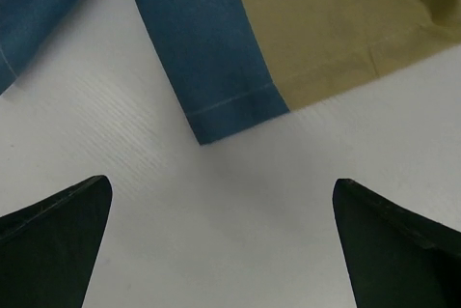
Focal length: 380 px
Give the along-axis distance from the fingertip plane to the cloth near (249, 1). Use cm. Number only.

12.1

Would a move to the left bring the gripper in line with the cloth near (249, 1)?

no

